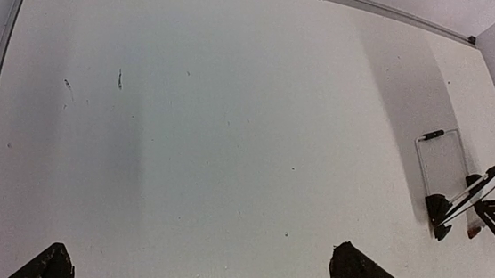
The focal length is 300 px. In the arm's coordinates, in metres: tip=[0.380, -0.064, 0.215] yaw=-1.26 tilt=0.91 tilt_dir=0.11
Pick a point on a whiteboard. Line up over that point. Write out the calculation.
Whiteboard: at (200, 132)
Where the gripper would land: (152, 248)
Gap right in the image ≈ 0.048 m
Gap up in the image ≈ 0.130 m
Image right, in the arm's axes = (cos(yaw), sin(yaw)) = (cos(-1.26), sin(-1.26)) = (0.306, -0.952)
Image up, in the arm's axes = (-sin(yaw), cos(yaw)) = (0.952, 0.306)
Move = gap right × image right + gap up × image up = 0.048 × (0.306, -0.952) + 0.130 × (0.952, 0.306) = (0.138, -0.006) m
Goal = tip + move = (0.380, -0.064) + (0.138, -0.006) = (0.518, -0.070) m
Length of the move = √(0.138² + (-0.006)²) = 0.138 m
Lined up before moving (within 0.02 m)? 0.138 ≥ 0.02, so no
